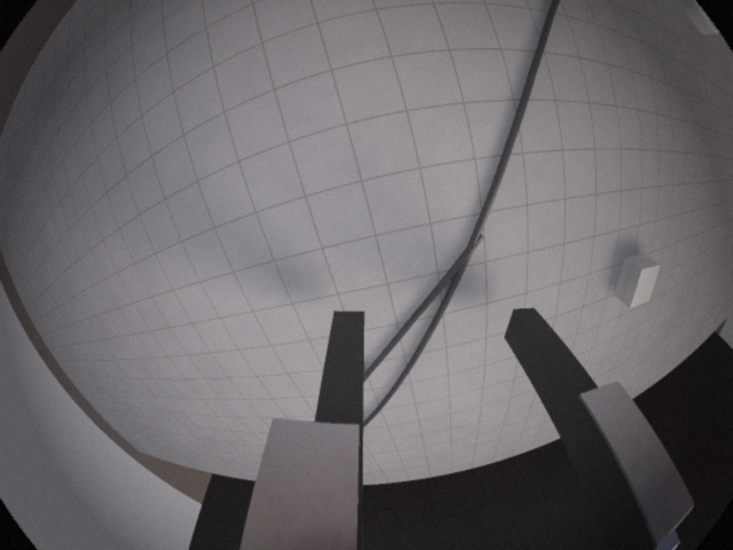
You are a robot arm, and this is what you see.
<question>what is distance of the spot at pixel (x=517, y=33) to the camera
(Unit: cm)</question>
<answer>About 6.8 centimetres.</answer>
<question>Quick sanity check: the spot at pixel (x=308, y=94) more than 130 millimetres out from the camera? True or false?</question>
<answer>False.</answer>
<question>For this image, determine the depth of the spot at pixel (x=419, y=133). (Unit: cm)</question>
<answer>About 9.4 centimetres.</answer>
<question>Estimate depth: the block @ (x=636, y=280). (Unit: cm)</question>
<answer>10.4 centimetres, roughly.</answer>
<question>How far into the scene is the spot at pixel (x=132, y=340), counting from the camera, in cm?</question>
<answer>Maybe 15.1 centimetres.</answer>
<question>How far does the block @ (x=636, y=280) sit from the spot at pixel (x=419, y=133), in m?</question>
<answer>0.158 metres</answer>
